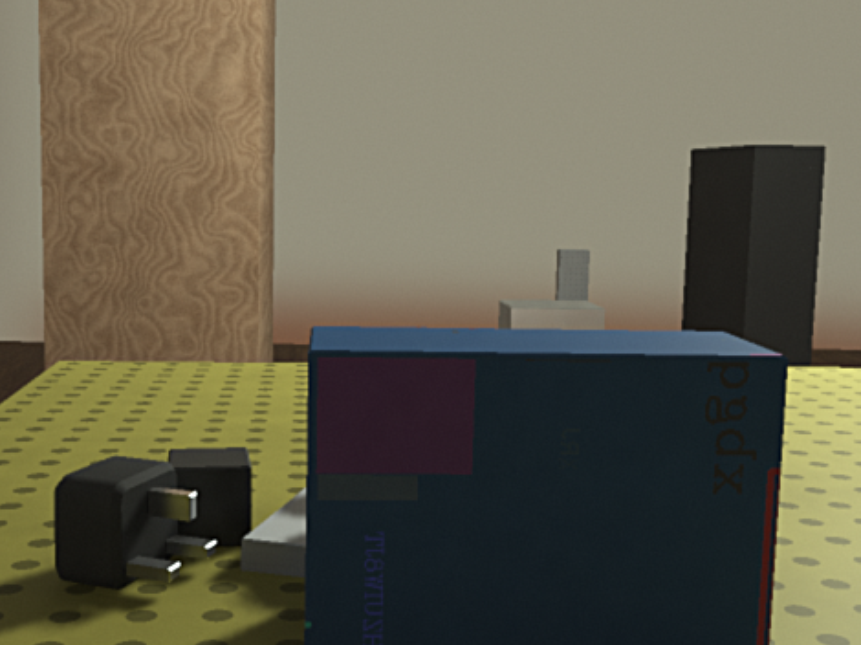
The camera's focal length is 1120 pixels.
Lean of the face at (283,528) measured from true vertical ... 90°
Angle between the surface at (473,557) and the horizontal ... 90°
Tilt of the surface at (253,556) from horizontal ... 90°
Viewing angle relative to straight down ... 83°
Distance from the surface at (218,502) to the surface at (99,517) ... 5.3 cm
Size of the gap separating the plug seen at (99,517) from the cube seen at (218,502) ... 0.6 cm
